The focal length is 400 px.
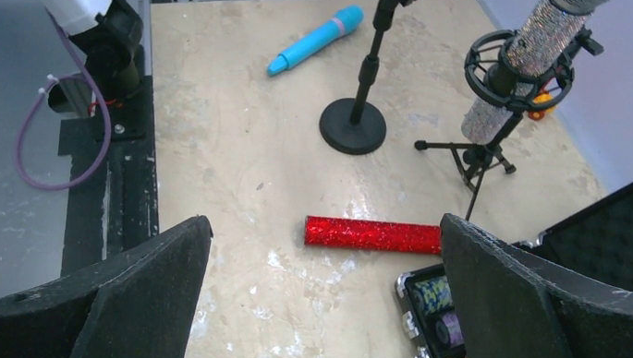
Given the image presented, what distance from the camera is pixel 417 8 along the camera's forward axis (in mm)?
855

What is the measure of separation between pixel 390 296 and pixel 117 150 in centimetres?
43.3

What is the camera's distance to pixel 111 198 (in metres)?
0.54

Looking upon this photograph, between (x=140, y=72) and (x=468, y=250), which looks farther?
(x=140, y=72)

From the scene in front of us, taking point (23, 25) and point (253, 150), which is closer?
point (253, 150)

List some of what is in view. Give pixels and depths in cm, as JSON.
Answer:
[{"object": "blue microphone", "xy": [316, 39], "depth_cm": 71.9}]

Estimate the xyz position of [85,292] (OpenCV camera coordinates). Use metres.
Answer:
(-0.044, 0.022, 0.077)

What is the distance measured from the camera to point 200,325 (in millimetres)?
477

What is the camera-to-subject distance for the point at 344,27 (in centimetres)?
74.6

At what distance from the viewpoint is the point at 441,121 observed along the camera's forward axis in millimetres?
693

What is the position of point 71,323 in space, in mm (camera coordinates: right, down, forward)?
(-43, 26, 72)

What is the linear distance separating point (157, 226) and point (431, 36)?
634 mm

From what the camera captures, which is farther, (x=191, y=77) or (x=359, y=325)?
(x=191, y=77)

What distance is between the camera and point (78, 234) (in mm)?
510

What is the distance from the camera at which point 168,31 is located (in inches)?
28.73

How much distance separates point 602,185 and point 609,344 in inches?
29.17

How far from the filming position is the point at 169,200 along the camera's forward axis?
1.827 ft

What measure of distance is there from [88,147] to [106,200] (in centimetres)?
9.6
